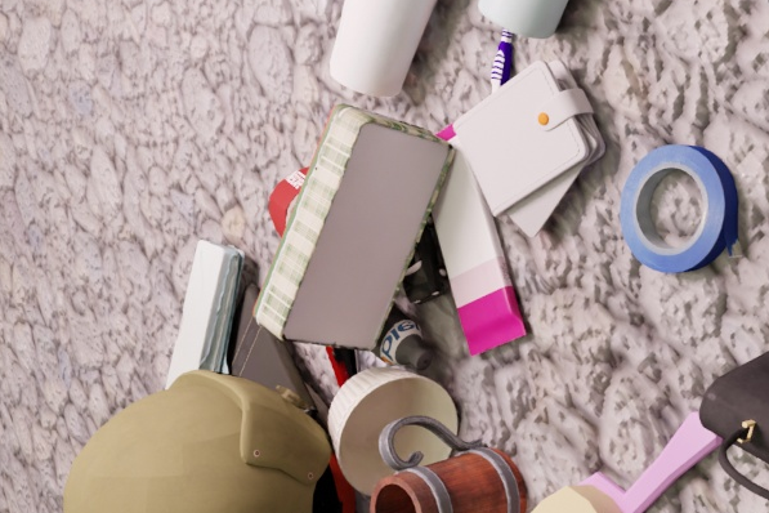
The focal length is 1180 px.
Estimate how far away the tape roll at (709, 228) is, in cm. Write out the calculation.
Edge pixels: (675, 144), (675, 274)
Real size: about 9.4 cm
Apparent size = 274 - 144 = 130 px
Distance from the camera = focal length * real size / apparent size = 1180 * 9.4 / 130 = 85.3 cm
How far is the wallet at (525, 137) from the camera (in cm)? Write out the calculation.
Edge pixels: (480, 188), (591, 105)
Real size: about 11.0 cm
Apparent size = sqrt((591 - 480)^2 + (188 - 105)^2) = 139 px
Distance from the camera = focal length * real size / apparent size = 1180 * 11.0 / 139 = 93.4 cm
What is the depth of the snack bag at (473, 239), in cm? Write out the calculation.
Edge pixels: (452, 152), (507, 343)
Real size: about 17.2 cm
Apparent size = sqrt((507 - 452)^2 + (343 - 152)^2) = 199 px
Distance from the camera = focal length * real size / apparent size = 1180 * 17.2 / 199 = 102.0 cm
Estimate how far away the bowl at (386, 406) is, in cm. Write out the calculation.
Edge pixels: (335, 456), (453, 397)
Real size: about 11.7 cm
Apparent size = sqrt((453 - 335)^2 + (456 - 397)^2) = 132 px
Distance from the camera = focal length * real size / apparent size = 1180 * 11.7 / 132 = 104.6 cm
